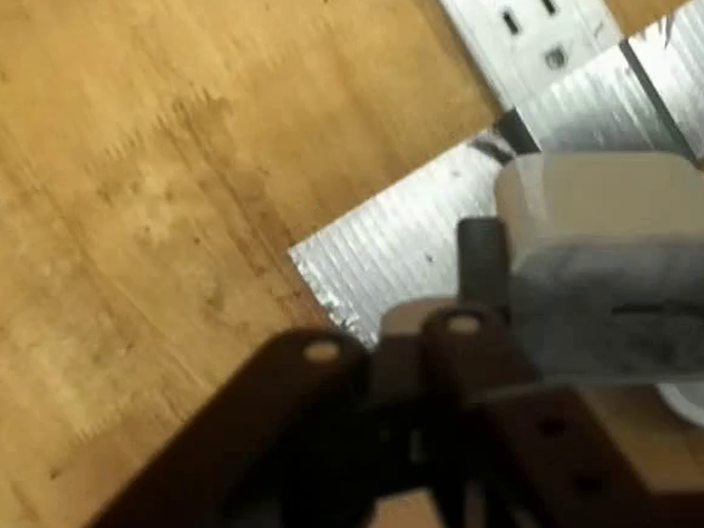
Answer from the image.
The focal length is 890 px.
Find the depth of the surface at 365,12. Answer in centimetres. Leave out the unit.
31.0

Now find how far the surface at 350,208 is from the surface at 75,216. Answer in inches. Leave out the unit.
4.0

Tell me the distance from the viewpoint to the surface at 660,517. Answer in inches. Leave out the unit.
3.0

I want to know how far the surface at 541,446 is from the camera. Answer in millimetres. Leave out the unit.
88

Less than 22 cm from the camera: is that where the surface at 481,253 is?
Yes

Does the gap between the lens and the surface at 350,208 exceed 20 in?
No

